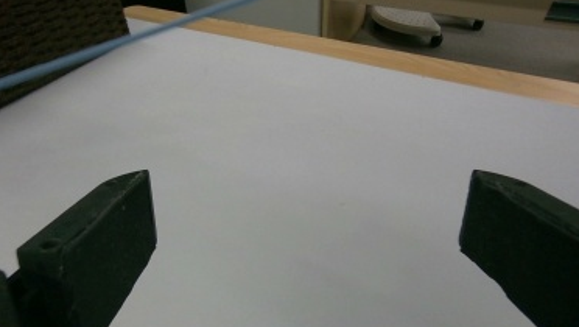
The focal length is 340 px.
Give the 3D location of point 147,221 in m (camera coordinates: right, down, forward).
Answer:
(-0.037, 0.015, 0.087)

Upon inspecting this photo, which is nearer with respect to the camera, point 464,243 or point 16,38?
point 464,243

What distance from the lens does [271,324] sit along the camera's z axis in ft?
0.648

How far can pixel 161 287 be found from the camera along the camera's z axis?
0.708ft

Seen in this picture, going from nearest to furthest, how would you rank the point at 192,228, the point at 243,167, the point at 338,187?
the point at 192,228 < the point at 338,187 < the point at 243,167

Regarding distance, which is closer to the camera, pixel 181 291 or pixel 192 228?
pixel 181 291

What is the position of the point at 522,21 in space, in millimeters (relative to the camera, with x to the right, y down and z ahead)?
(782, -480, 1159)

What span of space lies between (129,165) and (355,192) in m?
0.200

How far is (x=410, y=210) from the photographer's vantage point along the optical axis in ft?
0.838

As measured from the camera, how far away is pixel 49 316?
6.0 cm

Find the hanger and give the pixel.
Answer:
(103,47)

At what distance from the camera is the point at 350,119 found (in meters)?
0.339

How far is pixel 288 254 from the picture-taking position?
0.231 metres

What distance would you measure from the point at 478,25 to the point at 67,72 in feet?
6.495

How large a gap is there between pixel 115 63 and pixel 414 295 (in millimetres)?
449

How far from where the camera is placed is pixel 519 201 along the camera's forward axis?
7.9 centimetres

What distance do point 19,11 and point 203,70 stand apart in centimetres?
20.8

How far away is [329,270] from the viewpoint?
0.729 feet
